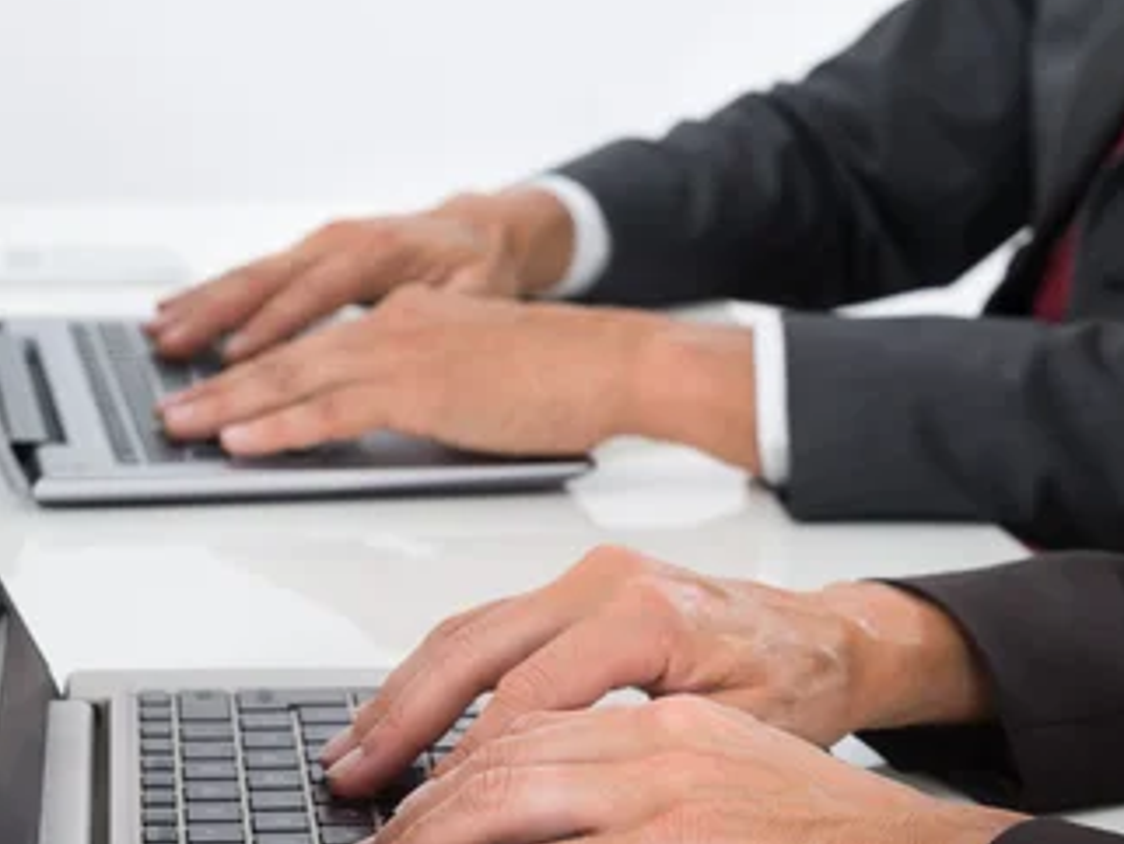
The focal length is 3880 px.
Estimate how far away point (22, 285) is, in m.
1.63
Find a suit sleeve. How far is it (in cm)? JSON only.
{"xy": [842, 159], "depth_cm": 177.1}
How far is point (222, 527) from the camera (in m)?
1.34
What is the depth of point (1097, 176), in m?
1.66
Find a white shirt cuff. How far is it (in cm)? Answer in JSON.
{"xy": [772, 390], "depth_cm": 139.8}
